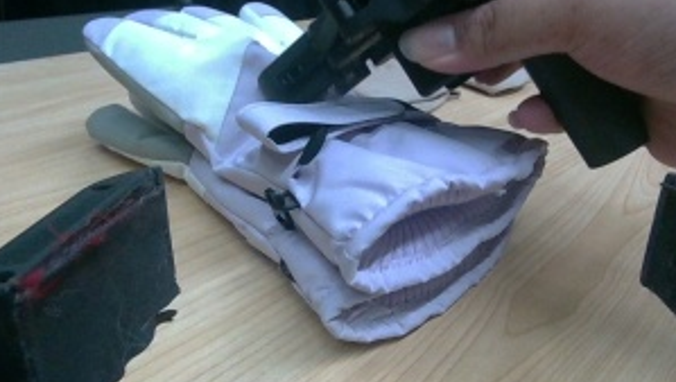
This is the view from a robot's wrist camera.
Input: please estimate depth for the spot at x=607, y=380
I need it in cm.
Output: roughly 16.7cm
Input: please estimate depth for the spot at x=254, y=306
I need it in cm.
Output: roughly 19.7cm
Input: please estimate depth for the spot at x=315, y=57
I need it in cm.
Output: roughly 19.9cm
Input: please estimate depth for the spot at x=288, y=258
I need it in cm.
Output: roughly 19.1cm
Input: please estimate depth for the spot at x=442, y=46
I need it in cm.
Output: roughly 16.6cm
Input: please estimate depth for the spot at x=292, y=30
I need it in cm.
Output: roughly 28.8cm
